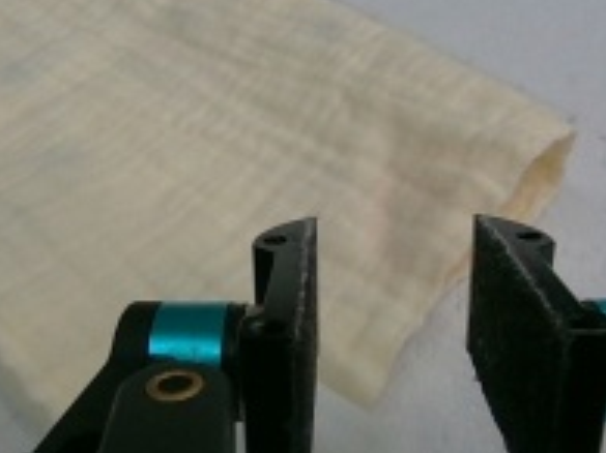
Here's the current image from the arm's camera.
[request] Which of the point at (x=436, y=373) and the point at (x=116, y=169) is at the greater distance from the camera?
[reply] the point at (x=116, y=169)
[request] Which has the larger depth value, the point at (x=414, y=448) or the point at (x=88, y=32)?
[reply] the point at (x=88, y=32)
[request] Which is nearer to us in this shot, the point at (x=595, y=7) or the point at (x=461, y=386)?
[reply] the point at (x=461, y=386)
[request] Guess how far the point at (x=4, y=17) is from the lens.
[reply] 0.25 metres
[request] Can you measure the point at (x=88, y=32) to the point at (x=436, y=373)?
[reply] 0.17 metres
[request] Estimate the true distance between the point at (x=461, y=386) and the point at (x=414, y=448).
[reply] 0.02 metres
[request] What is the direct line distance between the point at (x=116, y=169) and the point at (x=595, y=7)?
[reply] 0.18 metres
